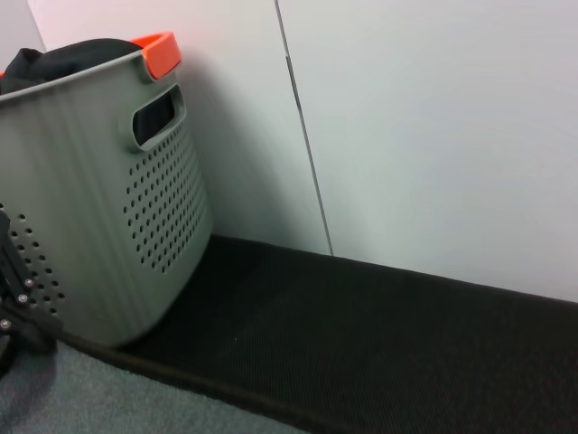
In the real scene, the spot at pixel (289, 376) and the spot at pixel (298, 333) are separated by 5.1 centimeters, point to point.
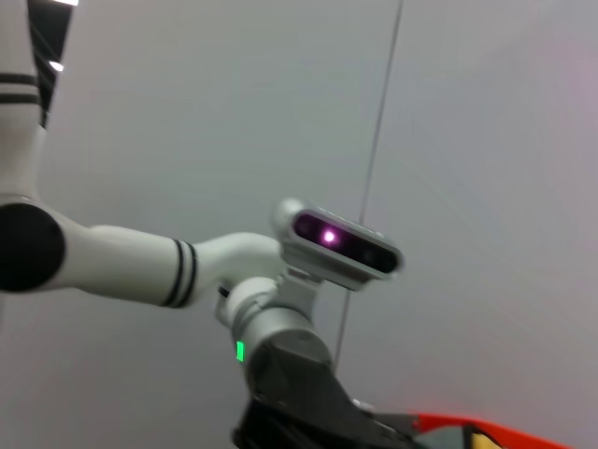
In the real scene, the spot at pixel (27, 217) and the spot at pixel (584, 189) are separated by 69.5 centimeters, point to point.
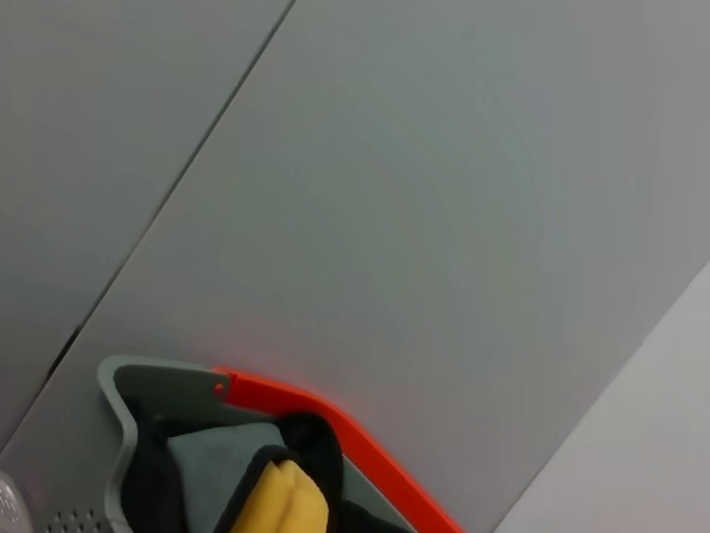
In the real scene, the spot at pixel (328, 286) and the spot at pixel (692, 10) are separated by 34.5 centimeters, point to point.
